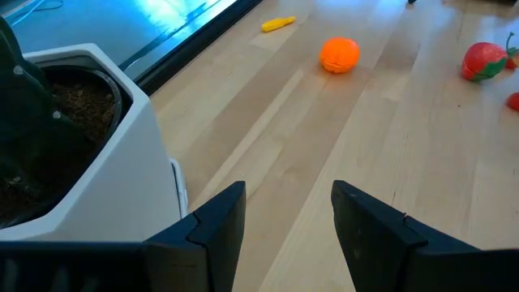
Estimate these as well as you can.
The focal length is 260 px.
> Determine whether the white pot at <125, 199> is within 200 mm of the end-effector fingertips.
yep
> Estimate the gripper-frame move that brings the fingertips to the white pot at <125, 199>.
8.5 cm to the left; 2.0 cm down; 2.9 cm forward
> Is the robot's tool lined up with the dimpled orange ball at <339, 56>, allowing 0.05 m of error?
nope
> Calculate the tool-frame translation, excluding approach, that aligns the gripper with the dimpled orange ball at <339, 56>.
9.2 cm to the right; 5.2 cm up
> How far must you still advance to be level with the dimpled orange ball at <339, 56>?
27.3 cm
